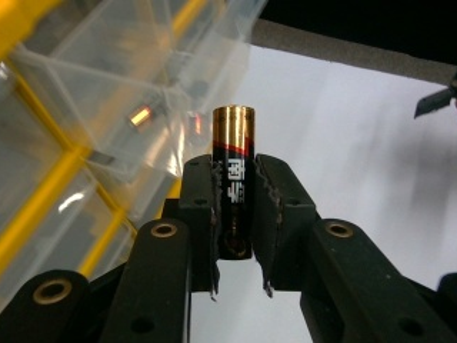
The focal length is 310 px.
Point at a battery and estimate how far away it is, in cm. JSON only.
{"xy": [234, 116], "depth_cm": 8.7}
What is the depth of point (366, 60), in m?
1.266
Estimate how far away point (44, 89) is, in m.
0.163
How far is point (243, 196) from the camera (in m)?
0.091
